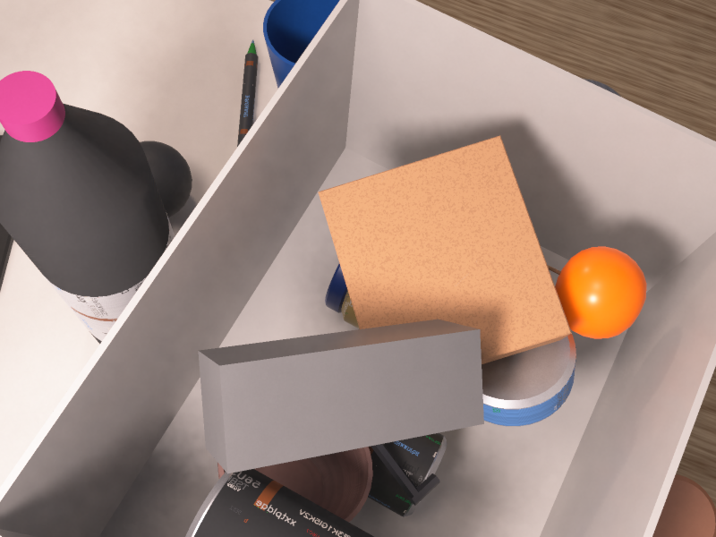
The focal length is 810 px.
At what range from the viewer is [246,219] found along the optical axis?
21.89 inches

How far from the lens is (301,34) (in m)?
0.71

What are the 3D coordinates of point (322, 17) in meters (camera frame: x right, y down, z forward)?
(-0.031, -0.217, 0.700)

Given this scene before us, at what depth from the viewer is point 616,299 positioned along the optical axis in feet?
1.66

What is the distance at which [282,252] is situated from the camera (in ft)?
2.27

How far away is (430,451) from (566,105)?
0.842 feet

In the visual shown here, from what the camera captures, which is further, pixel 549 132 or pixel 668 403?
pixel 549 132

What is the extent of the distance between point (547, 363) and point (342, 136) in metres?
0.28

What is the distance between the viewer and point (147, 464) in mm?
621

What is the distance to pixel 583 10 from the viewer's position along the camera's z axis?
5.264ft

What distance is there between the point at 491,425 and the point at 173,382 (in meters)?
0.25

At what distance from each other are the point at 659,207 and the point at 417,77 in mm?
198

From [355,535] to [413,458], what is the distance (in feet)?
0.43

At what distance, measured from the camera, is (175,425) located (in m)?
0.63

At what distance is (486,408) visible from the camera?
525mm

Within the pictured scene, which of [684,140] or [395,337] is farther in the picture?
[684,140]

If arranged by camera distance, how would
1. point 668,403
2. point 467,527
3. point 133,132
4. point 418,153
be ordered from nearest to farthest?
1. point 668,403
2. point 467,527
3. point 418,153
4. point 133,132

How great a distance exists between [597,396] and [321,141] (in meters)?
0.30

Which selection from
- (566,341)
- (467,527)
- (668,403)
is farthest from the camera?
(467,527)

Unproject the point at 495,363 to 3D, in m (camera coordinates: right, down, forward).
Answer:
(0.090, 0.063, 0.532)

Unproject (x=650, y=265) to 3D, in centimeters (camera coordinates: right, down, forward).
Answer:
(23.5, -0.3, 65.0)

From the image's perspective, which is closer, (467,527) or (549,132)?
(549,132)

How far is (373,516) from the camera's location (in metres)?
0.62
